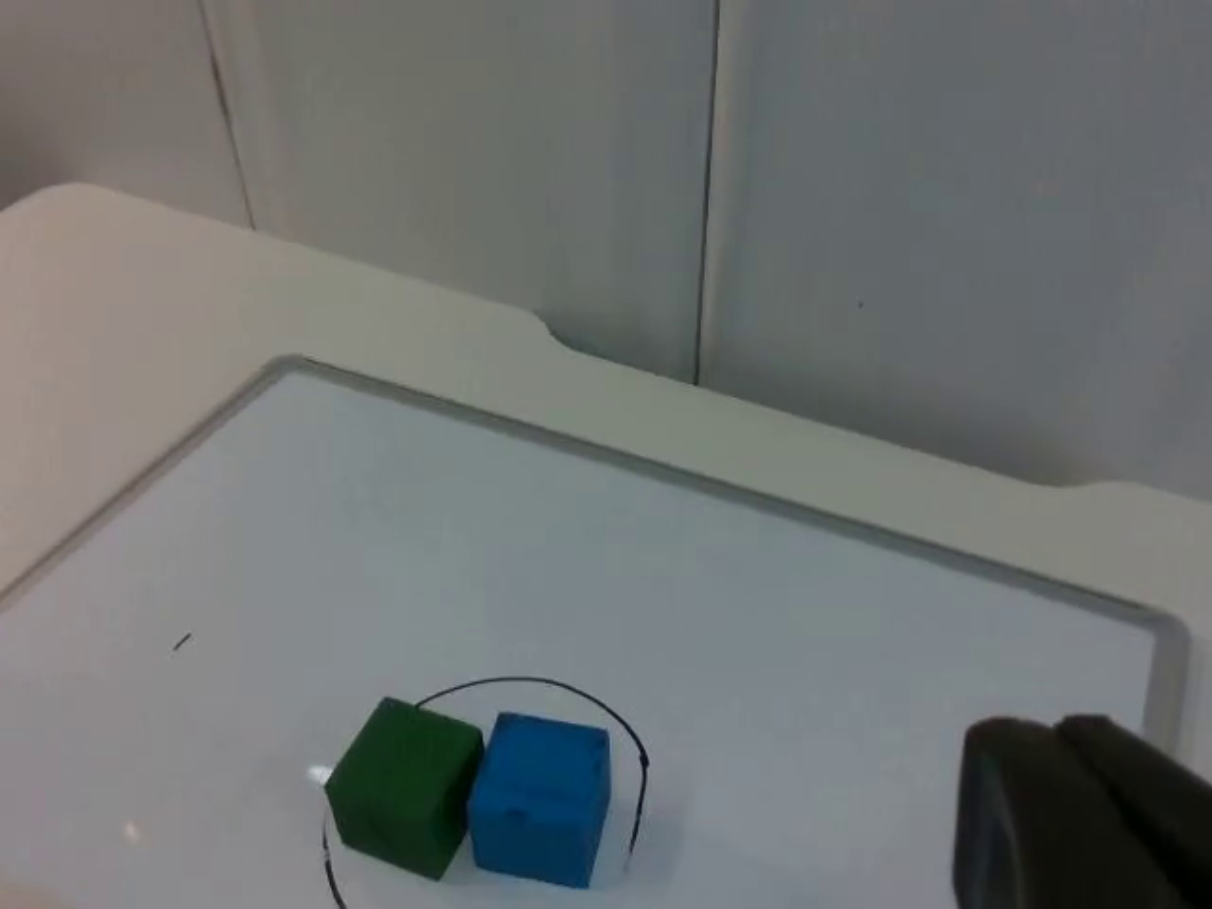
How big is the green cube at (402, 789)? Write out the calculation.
Physical span ≈ 6.6 cm
Opposite edges: (378, 857), (430, 713)
Span in pixels = sqrt((430 - 378)^2 + (857 - 713)^2) = 153 px
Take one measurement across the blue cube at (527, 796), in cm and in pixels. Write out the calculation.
Physical span ≈ 5.7 cm
Opposite edges: (474, 785), (606, 812)
Span in pixels = sqrt((606 - 474)^2 + (812 - 785)^2) = 135 px
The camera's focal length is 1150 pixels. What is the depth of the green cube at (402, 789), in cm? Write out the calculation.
Depth = focal length * physical span / span in pixels = 1150 * 6.6 / 153 = 49.6 cm
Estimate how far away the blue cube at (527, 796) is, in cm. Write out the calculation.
Depth = focal length * physical span / span in pixels = 1150 * 5.7 / 135 = 48.6 cm
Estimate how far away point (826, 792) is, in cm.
53.4
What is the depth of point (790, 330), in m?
0.762
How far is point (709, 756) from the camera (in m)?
0.549
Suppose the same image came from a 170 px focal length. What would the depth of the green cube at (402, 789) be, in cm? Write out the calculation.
Depth = focal length * physical span / span in pixels = 170 * 6.6 / 153 = 7.3 cm
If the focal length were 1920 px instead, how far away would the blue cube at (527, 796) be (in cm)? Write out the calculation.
Depth = focal length * physical span / span in pixels = 1920 * 5.7 / 135 = 81.1 cm
